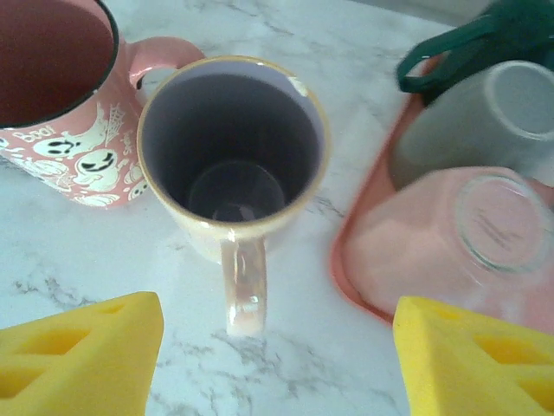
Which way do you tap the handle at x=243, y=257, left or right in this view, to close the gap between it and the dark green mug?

right

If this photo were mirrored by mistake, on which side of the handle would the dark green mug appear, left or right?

left

